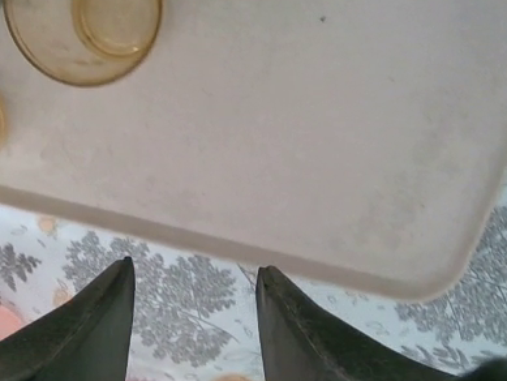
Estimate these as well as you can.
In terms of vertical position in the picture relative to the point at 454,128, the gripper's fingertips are further down.
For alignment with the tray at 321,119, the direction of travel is right.
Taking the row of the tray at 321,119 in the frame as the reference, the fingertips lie below it.
